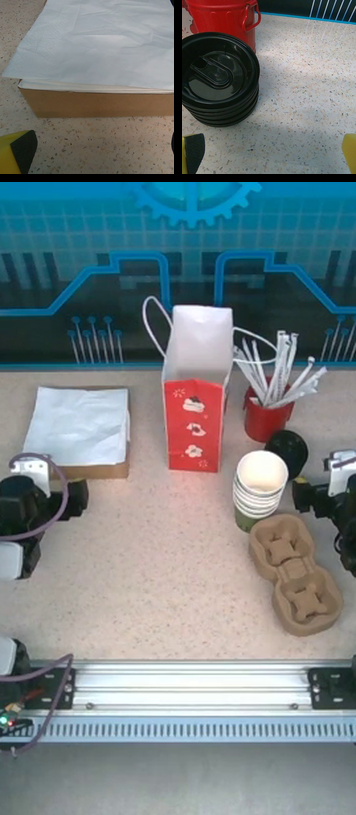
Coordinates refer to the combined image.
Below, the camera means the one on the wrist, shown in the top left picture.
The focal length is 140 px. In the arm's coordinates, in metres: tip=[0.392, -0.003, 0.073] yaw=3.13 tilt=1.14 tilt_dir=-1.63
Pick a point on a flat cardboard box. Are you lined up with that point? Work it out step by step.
Flat cardboard box: at (113, 103)
Where the gripper would land, going straight down: (97, 158)
Gap right in the picture ≈ 0.011 m
Gap up in the picture ≈ 0.044 m
Picture right, in the arm's axes = (cos(yaw), sin(yaw)) = (cos(3.13), sin(3.13)) = (-1.000, 0.012)
Picture up, in the arm's axes = (-sin(yaw), cos(yaw)) = (-0.012, -1.000)
Move = gap right × picture right + gap up × picture up = 0.011 × (-1.000, 0.012) + 0.044 × (-0.012, -1.000) = (-0.012, -0.044) m
New position = tip + move = (0.392, -0.003) + (-0.012, -0.044) = (0.380, -0.047) m
Distance to move = √((-0.012)² + (-0.044)²) = 0.046 m
Lined up (within 0.02 m)? 0.046 ≥ 0.02, so no
